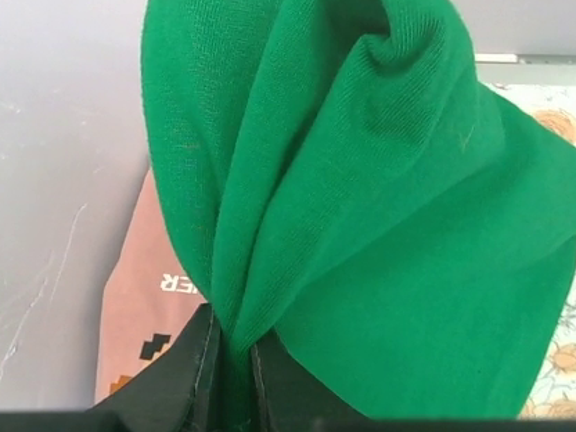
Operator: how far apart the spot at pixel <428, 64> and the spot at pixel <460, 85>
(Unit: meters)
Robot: 0.022
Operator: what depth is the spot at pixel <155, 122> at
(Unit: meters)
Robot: 0.125
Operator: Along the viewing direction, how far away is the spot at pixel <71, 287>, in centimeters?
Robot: 40.0
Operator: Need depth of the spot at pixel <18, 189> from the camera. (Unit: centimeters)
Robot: 34.5
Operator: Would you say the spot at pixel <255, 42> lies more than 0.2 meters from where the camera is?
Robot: No.
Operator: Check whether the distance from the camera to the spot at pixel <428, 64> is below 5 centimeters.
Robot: No.
